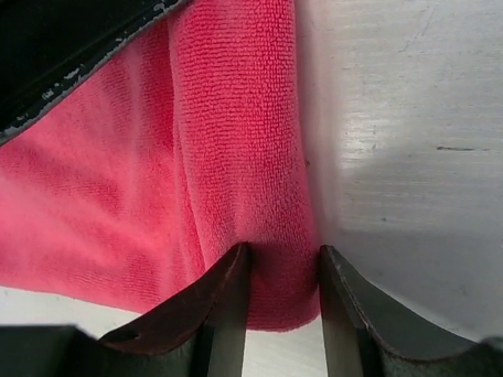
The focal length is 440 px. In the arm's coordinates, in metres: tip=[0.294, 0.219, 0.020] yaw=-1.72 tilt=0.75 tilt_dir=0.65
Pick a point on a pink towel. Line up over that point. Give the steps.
Pink towel: pixel (167, 162)
Spot straight below the gripper: (283, 255)
Gap right in the image ≈ -0.052 m
Gap up in the image ≈ 0.025 m
Image right, in the arm's axes = (cos(yaw), sin(yaw)) = (cos(-1.72), sin(-1.72)) = (-0.149, -0.989)
Image up, in the arm's axes = (-sin(yaw), cos(yaw)) = (0.989, -0.149)
Move = gap right × image right + gap up × image up = -0.052 × (-0.149, -0.989) + 0.025 × (0.989, -0.149) = (0.032, 0.048) m
Target = tip + move = (0.294, 0.219) + (0.032, 0.048) = (0.326, 0.267) m
Distance to move = √(0.032² + 0.048²) = 0.058 m
Already lined up (within 0.02 m)? 0.058 ≥ 0.02, so no
